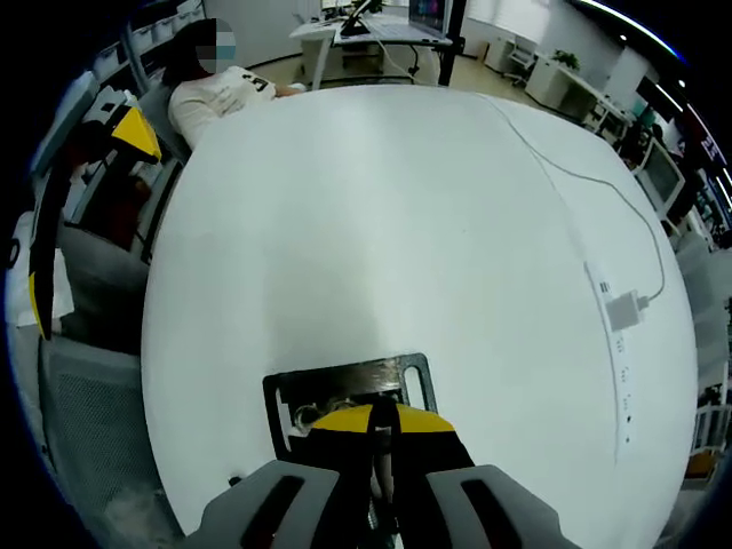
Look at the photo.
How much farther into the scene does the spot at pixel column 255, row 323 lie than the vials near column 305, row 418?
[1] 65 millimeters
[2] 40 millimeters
[1] 65 millimeters
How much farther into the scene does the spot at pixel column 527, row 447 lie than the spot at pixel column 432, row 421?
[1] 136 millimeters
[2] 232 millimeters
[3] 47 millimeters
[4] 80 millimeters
[4] 80 millimeters
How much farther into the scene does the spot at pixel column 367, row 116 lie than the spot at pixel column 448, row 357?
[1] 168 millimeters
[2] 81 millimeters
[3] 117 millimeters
[3] 117 millimeters
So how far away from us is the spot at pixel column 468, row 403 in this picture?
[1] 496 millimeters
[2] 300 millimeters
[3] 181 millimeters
[3] 181 millimeters
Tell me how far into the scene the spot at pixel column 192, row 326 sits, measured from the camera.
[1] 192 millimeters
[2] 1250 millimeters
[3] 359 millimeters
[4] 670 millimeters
[1] 192 millimeters
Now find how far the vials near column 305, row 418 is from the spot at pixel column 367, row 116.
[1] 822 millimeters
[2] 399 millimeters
[2] 399 millimeters
